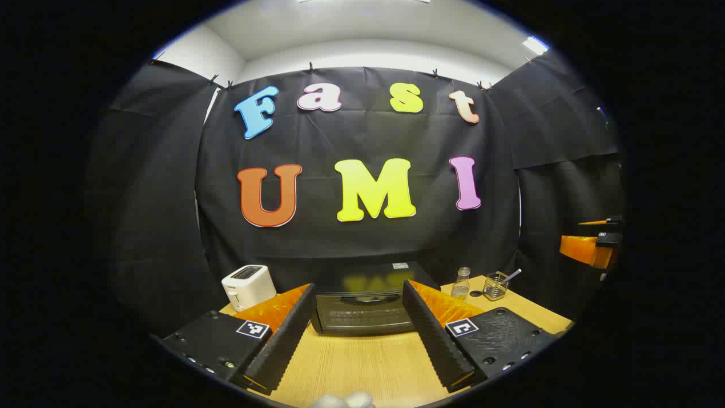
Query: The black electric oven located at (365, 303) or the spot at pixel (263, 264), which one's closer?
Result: The black electric oven located at (365, 303).
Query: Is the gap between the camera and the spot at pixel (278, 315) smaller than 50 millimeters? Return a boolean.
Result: False
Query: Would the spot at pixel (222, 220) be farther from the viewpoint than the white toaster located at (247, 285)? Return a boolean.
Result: True
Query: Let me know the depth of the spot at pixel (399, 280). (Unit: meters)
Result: 0.424 meters.
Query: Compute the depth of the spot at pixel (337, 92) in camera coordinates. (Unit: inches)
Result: 31.4 inches.
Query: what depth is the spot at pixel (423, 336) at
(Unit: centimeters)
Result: 7.9 centimeters.
